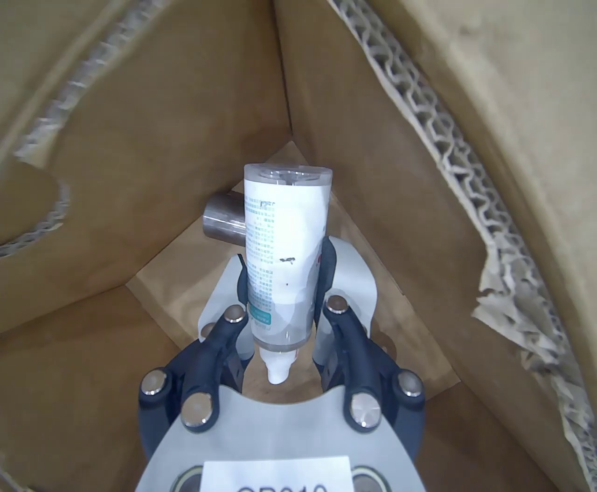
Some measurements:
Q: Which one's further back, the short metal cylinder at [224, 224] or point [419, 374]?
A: Point [419, 374].
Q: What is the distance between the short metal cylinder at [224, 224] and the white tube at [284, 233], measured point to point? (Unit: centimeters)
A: ~10.0 centimeters.
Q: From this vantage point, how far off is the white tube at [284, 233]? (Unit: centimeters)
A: ~9.3 centimeters.
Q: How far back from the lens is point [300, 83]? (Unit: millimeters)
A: ~95 millimeters.
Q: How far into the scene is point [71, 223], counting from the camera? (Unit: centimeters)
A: ~9.3 centimeters.
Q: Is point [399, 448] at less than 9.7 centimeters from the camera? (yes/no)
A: Yes.
